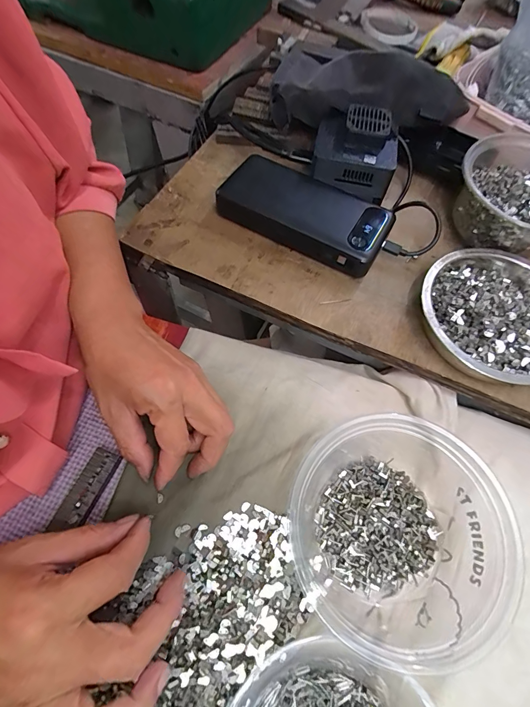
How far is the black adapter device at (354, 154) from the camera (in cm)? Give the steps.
Edge pixels: (363, 104), (363, 201)
True span: about 9.1 cm
Span in pixels = 201 - 104 = 97 px
Focal length: about 370 px
Distance = focal length * true span / span in pixels = 370 * 9.1 / 97 = 34.7 cm
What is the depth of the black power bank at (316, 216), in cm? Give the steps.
Edge pixels: (225, 180), (380, 249)
True span: about 16.0 cm
Span in pixels = sqrt((380 - 225)^2 + (249 - 180)^2) = 170 px
Distance = focal length * true span / span in pixels = 370 * 16.0 / 170 = 34.8 cm
